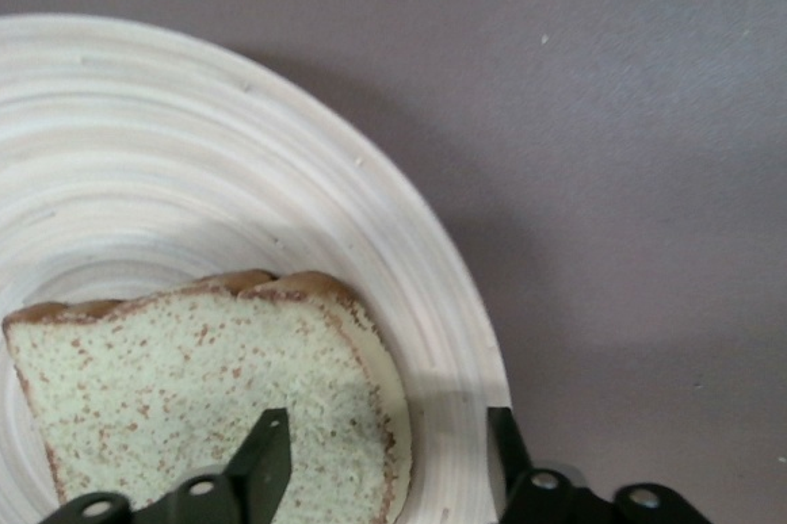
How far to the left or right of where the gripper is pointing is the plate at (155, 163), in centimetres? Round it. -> Left: 8 cm
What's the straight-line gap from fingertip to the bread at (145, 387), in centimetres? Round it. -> About 9 cm
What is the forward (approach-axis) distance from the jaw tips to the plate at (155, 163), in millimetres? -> About 32 mm
